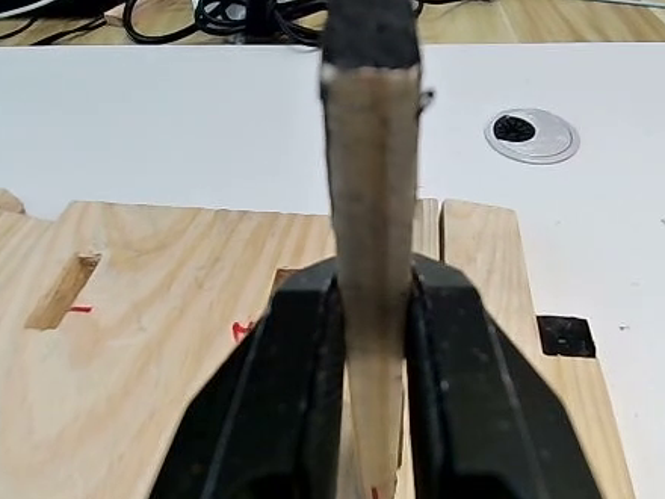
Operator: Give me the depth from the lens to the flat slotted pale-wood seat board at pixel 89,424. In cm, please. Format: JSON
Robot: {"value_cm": 15.7}
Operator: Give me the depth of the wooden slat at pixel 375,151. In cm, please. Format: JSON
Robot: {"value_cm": 6.0}
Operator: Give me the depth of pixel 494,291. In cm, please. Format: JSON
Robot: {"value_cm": 18.2}
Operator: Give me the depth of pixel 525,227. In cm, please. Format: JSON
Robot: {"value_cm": 23.0}
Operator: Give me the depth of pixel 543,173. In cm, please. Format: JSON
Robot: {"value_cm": 25.7}
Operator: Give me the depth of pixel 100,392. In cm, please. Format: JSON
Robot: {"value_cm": 16.4}
